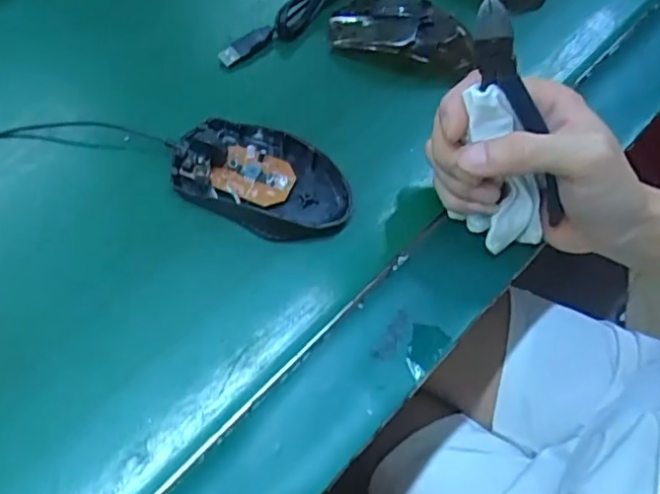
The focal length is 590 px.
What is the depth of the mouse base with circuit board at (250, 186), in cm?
36.4
